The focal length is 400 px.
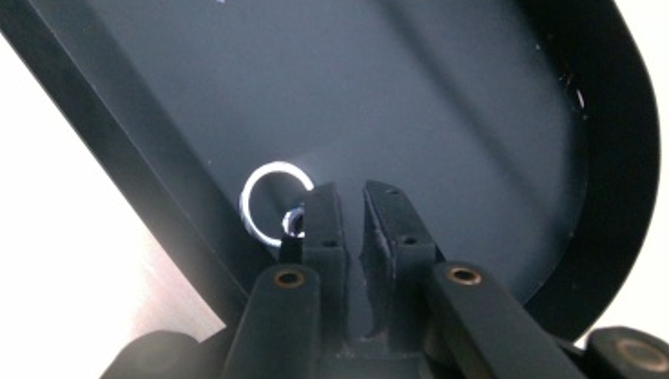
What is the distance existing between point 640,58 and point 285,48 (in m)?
0.117

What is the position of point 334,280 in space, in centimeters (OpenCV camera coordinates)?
(0.0, 1.9, 8.2)

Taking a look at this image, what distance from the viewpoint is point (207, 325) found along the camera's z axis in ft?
0.490

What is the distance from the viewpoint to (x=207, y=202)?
5.71 inches

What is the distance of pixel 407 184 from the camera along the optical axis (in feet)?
0.500

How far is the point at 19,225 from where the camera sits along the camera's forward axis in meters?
0.140

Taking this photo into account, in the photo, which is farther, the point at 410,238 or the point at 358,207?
the point at 358,207

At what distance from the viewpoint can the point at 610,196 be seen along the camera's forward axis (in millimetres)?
147

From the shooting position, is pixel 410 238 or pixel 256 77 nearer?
pixel 410 238

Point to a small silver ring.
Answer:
(247, 213)

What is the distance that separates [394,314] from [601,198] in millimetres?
112

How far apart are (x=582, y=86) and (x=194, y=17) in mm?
144

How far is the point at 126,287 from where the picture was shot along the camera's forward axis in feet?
0.480

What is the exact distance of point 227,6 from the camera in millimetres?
139

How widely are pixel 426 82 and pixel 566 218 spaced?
0.077 metres

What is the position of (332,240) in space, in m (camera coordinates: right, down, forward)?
(0.000, 0.011, 0.086)

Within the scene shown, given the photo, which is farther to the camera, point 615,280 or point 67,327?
point 67,327

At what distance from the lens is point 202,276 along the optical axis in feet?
0.486
